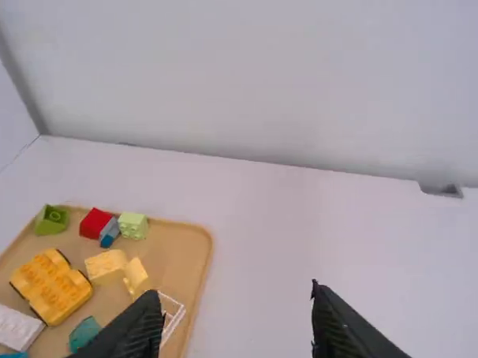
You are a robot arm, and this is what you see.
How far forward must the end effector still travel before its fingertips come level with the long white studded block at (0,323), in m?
Around 0.162 m to go.
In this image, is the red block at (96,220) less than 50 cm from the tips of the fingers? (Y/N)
Y
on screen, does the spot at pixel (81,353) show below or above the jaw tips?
The spot at pixel (81,353) appears below the jaw tips in the photo.
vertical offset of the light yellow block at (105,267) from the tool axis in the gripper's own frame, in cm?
Go 17.2 cm down.
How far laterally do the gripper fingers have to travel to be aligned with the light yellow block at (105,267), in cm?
15.7 cm left, approximately.
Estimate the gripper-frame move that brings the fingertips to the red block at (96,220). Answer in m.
It's 0.191 m left, 0.147 m down and 0.290 m forward in the gripper's frame.
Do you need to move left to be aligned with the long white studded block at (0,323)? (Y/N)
Y
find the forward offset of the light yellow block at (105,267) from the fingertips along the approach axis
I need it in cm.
22.2 cm in the pointing direction.
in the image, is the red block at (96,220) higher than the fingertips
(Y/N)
Y.
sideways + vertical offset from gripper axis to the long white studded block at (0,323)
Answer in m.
It's 0.253 m left and 0.199 m down.
